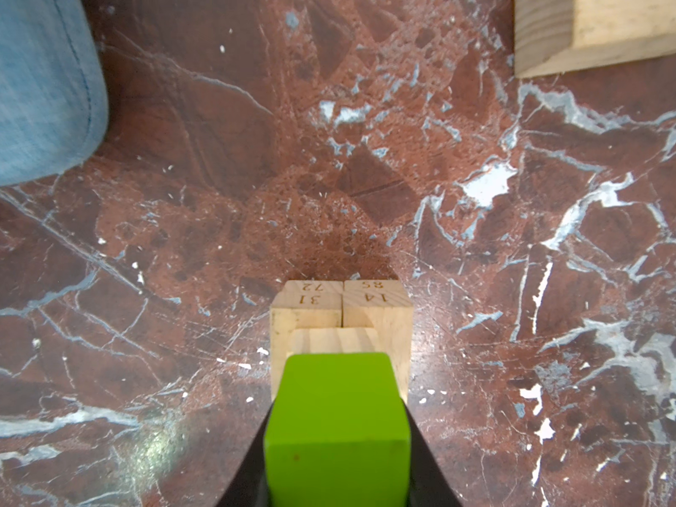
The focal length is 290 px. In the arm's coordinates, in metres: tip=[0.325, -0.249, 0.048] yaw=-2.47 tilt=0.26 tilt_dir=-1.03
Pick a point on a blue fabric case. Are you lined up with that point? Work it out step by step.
Blue fabric case: pixel (17, 88)
Where the gripper would land: (340, 349)
Gap right in the picture ≈ -0.088 m
Gap up in the picture ≈ 0.094 m
Picture right, in the arm's axes = (cos(yaw), sin(yaw)) = (cos(-2.47), sin(-2.47)) = (-0.783, -0.622)
Picture up, in the arm's axes = (-sin(yaw), cos(yaw)) = (0.622, -0.783)
Move = gap right × picture right + gap up × picture up = -0.088 × (-0.783, -0.622) + 0.094 × (0.622, -0.783) = (0.127, -0.019) m
Goal = tip + move = (0.325, -0.249) + (0.127, -0.019) = (0.452, -0.268) m
Length of the move = √(0.127² + (-0.019)²) = 0.128 m
Lined up (within 0.02 m)? 0.128 ≥ 0.02, so no
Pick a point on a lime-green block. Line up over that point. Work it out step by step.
Lime-green block: pixel (338, 395)
Where the gripper would land: (340, 349)
Gap right in the picture ≈ -0.001 m
Gap up in the picture ≈ 0.025 m, ignoring height (the point only appears below the landing spot because of the viewpoint)
Picture right, in the arm's axes = (cos(yaw), sin(yaw)) = (cos(-2.47), sin(-2.47)) = (-0.783, -0.622)
Picture up, in the arm's axes = (-sin(yaw), cos(yaw)) = (0.622, -0.783)
Move = gap right × picture right + gap up × picture up = -0.001 × (-0.783, -0.622) + 0.025 × (0.622, -0.783) = (0.016, -0.019) m
Goal = tip + move = (0.325, -0.249) + (0.016, -0.019) = (0.341, -0.268) m
Length of the move = √(0.016² + (-0.019)²) = 0.025 m
Lined up before the move (within 0.02 m)? 0.025 ≥ 0.02, so no
